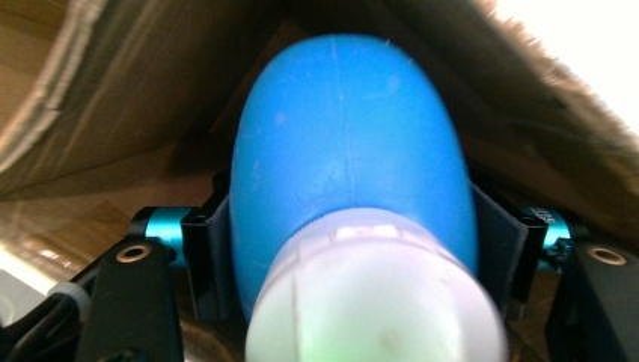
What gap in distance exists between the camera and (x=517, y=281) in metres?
0.075

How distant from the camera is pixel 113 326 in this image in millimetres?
52

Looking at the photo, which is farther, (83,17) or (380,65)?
(380,65)

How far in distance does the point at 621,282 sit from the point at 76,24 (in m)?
0.110

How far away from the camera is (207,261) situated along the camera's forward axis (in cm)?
7.6

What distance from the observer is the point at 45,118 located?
0.065 meters

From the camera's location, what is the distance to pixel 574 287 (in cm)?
6.4

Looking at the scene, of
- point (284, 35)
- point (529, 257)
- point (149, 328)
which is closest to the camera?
point (149, 328)

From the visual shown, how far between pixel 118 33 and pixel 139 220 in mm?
41

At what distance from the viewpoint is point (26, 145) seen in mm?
66

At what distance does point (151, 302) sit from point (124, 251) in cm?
1.7

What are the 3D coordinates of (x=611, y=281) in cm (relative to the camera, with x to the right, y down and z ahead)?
(5.5, 1.9, 6.1)

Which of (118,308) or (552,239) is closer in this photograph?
(118,308)

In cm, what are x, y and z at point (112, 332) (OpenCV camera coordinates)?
(-3.3, 2.4, 5.1)

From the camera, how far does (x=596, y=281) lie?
6.1 centimetres

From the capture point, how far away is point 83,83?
0.069 meters

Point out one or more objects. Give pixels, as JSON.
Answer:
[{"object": "bottle", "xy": [354, 159]}]
